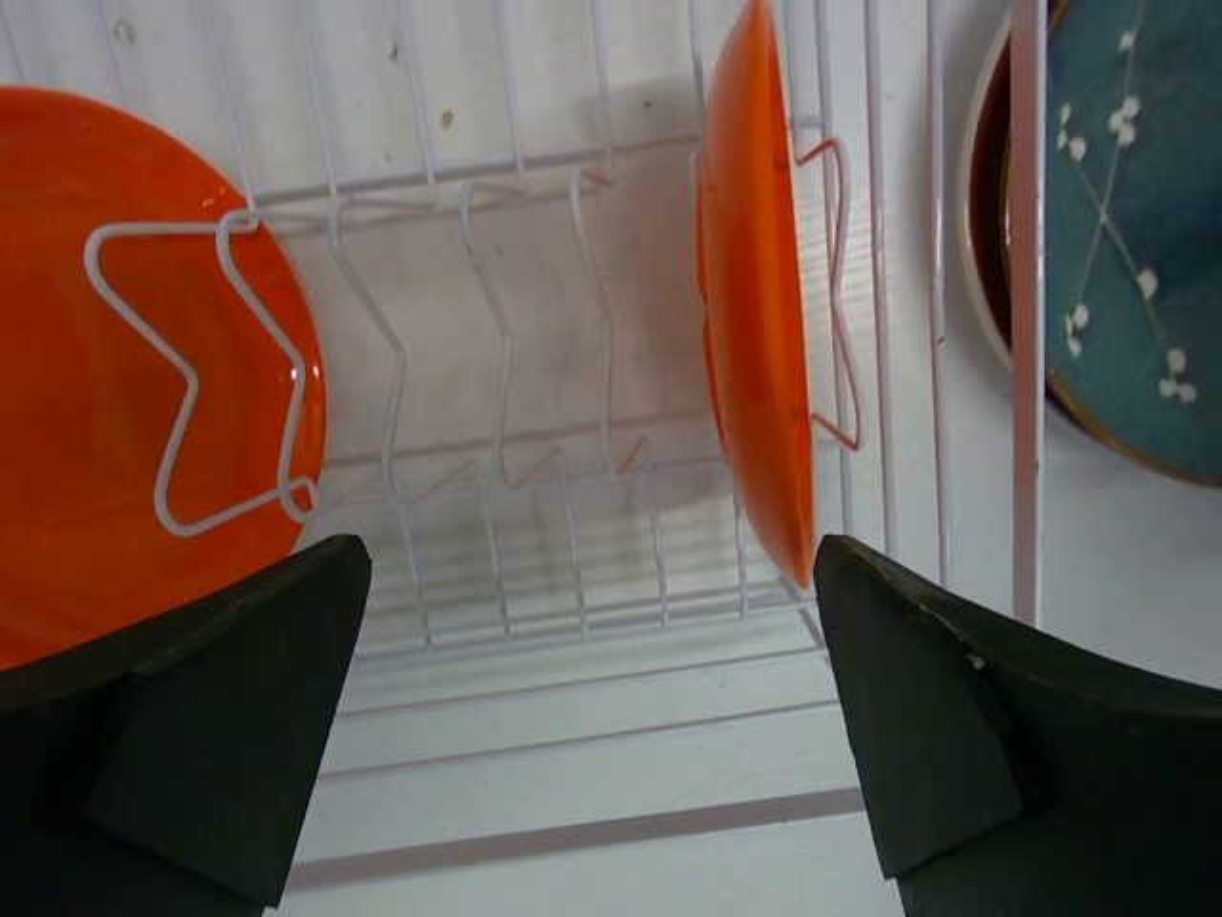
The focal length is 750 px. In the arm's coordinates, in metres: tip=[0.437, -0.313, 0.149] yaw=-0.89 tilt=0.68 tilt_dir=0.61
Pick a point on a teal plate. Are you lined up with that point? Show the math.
Teal plate: at (1135, 67)
Going straight down, the gripper lands at: (581, 438)
Gap right in the picture: about 0.183 m
Gap up in the picture: about 0.124 m
Picture right, in the arm's axes = (cos(yaw), sin(yaw)) = (cos(-0.89), sin(-0.89)) = (0.629, -0.777)
Picture up, in the arm's axes = (-sin(yaw), cos(yaw)) = (0.777, 0.629)
Move = gap right * picture right + gap up * picture up = 0.183 * (0.629, -0.777) + 0.124 * (0.777, 0.629) = (0.211, -0.064) m
New position = tip + move = (0.437, -0.313) + (0.211, -0.064) = (0.648, -0.377) m
Length of the move = sqrt(0.211^2 + (-0.064)^2) = 0.220 m
Lined up (within 0.02 m)? 0.220 >= 0.02, so no
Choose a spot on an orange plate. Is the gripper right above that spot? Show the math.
Orange plate: at (745, 199)
Going straight down, the gripper lands at: (581, 438)
Gap right in the picture: about 0.031 m
Gap up in the picture: about 0.067 m
Picture right, in the arm's axes = (cos(yaw), sin(yaw)) = (cos(-0.89), sin(-0.89)) = (0.629, -0.777)
Picture up, in the arm's axes = (-sin(yaw), cos(yaw)) = (0.777, 0.629)
Move = gap right * picture right + gap up * picture up = 0.031 * (0.629, -0.777) + 0.067 * (0.777, 0.629) = (0.072, 0.018) m
New position = tip + move = (0.437, -0.313) + (0.072, 0.018) = (0.509, -0.295) m
Length of the move = sqrt(0.072^2 + 0.018^2) = 0.074 m
Lined up (within 0.02 m)? 0.074 >= 0.02, so no
